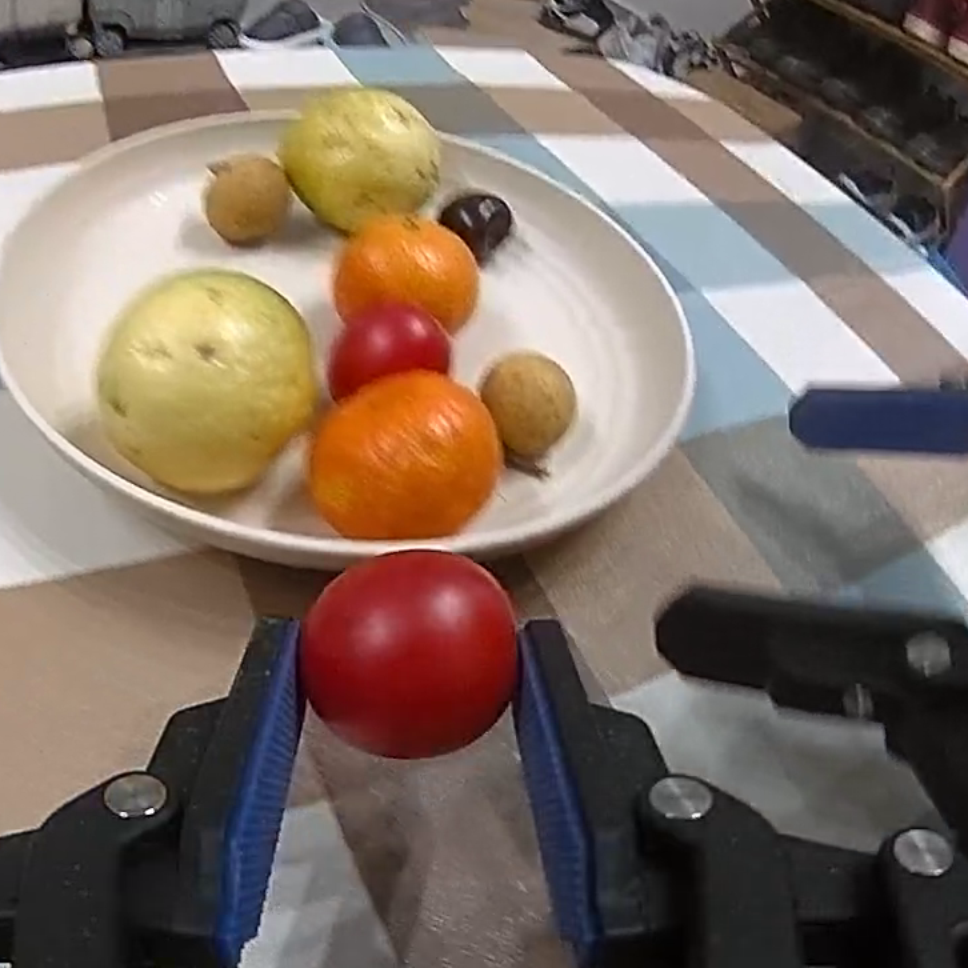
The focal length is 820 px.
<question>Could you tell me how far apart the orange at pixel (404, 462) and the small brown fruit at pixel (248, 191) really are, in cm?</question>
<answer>13.1 centimetres</answer>
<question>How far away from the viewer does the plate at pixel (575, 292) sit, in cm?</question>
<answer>28.6 centimetres</answer>
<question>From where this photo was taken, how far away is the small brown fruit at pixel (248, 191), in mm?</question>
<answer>257 millimetres</answer>
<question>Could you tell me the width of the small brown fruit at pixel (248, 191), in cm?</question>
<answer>2.9 centimetres</answer>
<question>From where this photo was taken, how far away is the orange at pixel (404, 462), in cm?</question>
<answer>17.0 centimetres</answer>
